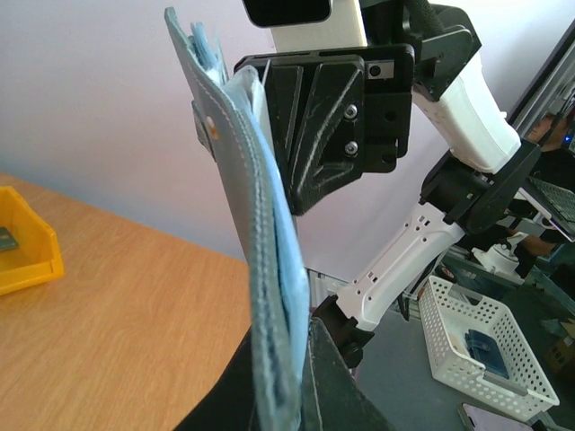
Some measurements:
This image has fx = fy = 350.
From the viewpoint of this photo, the surface at (197, 236) is 816 mm away.
The camera depth at the surface at (521, 63) is 659 mm.
In this image, the depth of the surface at (552, 278) is roughly 3463 mm.
From the lens, the surface at (294, 134) is about 170 mm away.
